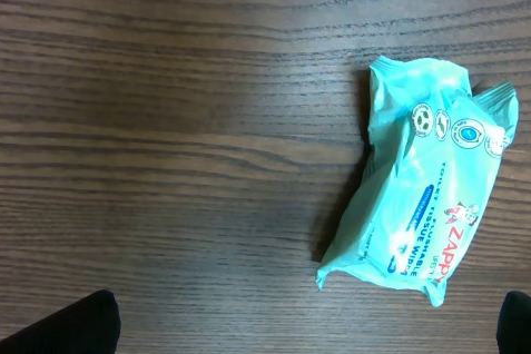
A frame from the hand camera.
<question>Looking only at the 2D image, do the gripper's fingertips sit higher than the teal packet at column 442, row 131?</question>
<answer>No.</answer>
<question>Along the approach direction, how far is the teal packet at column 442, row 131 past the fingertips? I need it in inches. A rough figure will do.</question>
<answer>I'd say 3 in.</answer>
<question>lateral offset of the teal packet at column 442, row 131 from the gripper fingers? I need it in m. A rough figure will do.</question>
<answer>Around 0.06 m to the right.</answer>
